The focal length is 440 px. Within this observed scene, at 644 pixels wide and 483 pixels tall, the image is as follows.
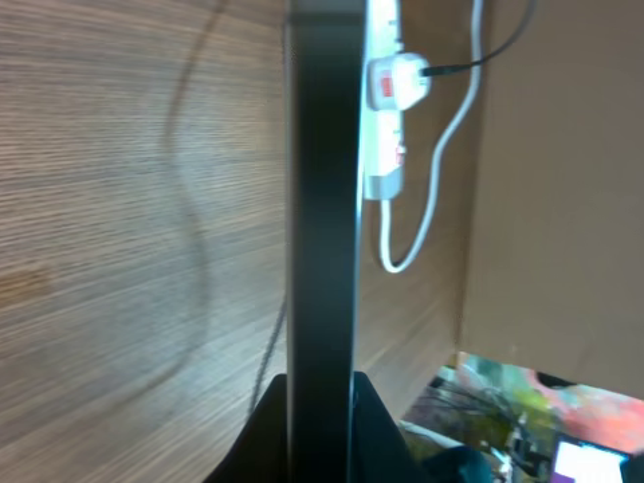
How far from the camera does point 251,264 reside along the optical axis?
1.175 ft

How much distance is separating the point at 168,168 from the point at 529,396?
2474 millimetres

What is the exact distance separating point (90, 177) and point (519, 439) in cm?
244.5

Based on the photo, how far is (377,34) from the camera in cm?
41.7

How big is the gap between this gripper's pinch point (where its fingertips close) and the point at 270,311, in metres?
0.30

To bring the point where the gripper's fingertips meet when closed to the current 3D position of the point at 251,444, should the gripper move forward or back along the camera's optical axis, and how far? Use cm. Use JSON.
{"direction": "back", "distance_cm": 3.2}

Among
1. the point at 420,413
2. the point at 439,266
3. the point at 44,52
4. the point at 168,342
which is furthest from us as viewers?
the point at 420,413

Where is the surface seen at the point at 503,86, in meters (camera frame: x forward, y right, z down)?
(0.768, 0.322, -0.275)

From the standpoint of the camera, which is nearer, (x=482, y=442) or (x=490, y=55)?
(x=490, y=55)

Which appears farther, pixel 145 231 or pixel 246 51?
pixel 246 51

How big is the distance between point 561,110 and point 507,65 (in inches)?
4.79

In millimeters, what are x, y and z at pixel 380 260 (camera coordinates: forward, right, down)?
(553, 74, 25)

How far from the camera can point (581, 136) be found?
2.353 feet

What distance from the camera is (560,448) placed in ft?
6.86

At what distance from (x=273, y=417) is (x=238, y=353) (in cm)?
30.6

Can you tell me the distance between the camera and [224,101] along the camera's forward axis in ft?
1.01

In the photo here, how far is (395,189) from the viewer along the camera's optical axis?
1.638 feet

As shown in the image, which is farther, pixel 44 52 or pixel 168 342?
pixel 168 342

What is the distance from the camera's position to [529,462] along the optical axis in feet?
6.87

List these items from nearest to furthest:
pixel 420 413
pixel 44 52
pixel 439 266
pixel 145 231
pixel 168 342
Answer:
pixel 44 52 → pixel 145 231 → pixel 168 342 → pixel 439 266 → pixel 420 413

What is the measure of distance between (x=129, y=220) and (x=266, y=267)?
0.447ft

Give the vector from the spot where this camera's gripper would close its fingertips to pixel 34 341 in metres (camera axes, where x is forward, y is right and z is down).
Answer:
(0.133, -0.152, 0.019)

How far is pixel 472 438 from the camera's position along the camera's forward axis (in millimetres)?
2365

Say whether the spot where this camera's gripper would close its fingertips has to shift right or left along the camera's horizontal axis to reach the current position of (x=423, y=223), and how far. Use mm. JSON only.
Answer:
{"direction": "right", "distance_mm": 152}

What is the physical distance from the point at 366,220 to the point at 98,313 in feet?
1.04

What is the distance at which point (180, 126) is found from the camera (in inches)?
11.06

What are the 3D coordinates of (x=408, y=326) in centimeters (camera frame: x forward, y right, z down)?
(67.3, 13.4, 13.2)
